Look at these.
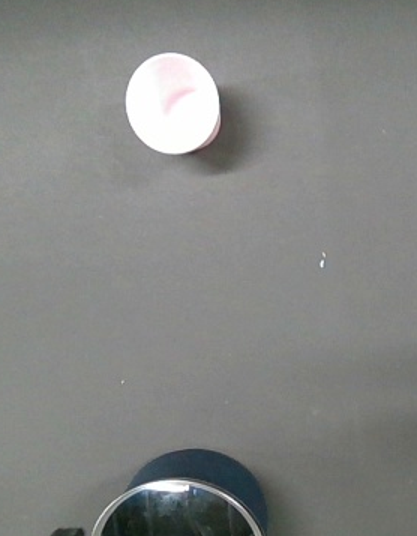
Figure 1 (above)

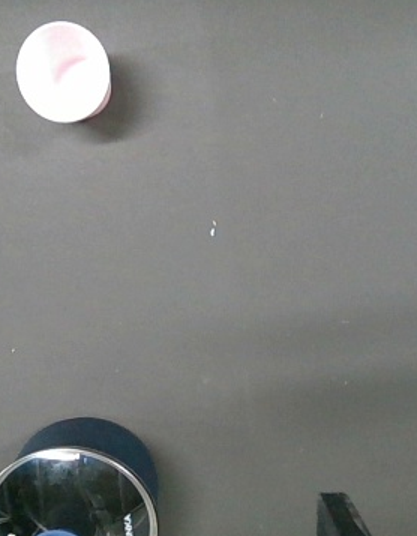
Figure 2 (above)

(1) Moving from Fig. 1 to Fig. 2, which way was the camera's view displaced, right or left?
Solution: Right.
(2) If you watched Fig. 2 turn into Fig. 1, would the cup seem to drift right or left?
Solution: Right.
